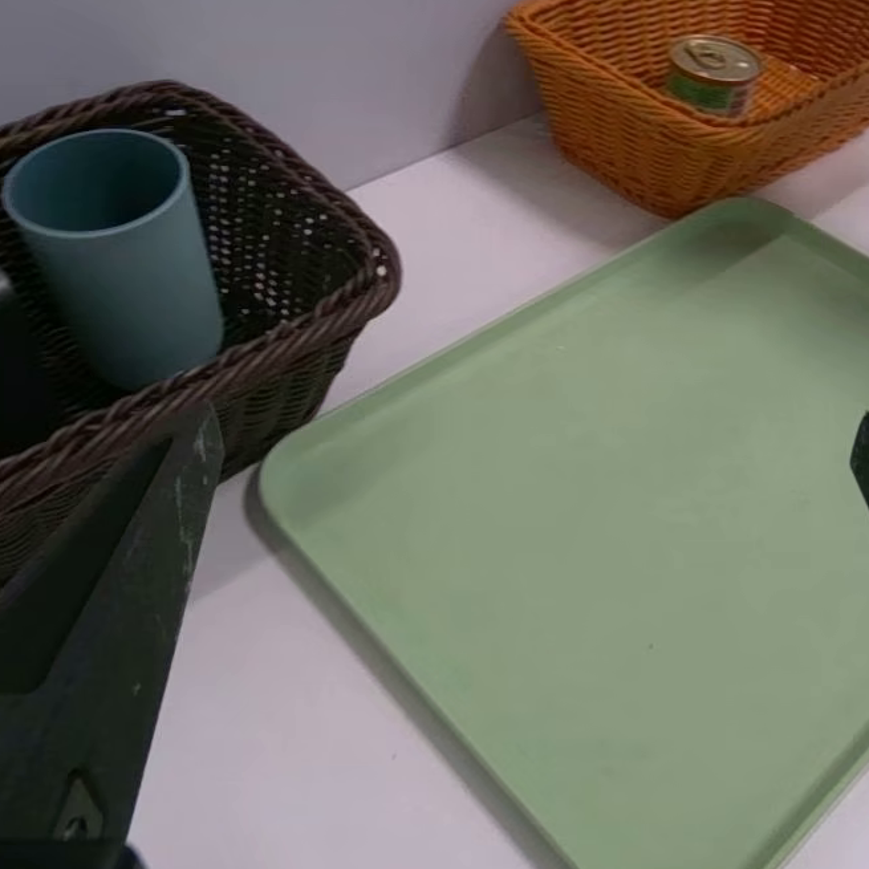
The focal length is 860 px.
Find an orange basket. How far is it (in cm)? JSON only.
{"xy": [845, 32], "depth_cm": 64.3}
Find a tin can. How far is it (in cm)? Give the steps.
Pixel: (715, 65)
Edges: (670, 59), (752, 87)
Apparent size = √((752 - 670)² + (87 - 59)²) = 87 px
Physical size ≈ 6.0 cm
Depth = focal length · physical size / apparent size = 860 · 6.0 / 87 = 59.3 cm
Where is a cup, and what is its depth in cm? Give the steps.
Pixel: (96, 195)
Edges: (47, 283), (200, 224)
Apparent size = √((200 - 47)² + (283 - 224)²) = 164 px
Physical size ≈ 6.7 cm
Depth = focal length · physical size / apparent size = 860 · 6.7 / 164 = 35.1 cm
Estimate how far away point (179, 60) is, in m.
0.432
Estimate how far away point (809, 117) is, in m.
0.505
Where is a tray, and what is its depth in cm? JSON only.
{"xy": [573, 514], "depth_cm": 39.8}
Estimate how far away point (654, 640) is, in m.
0.358
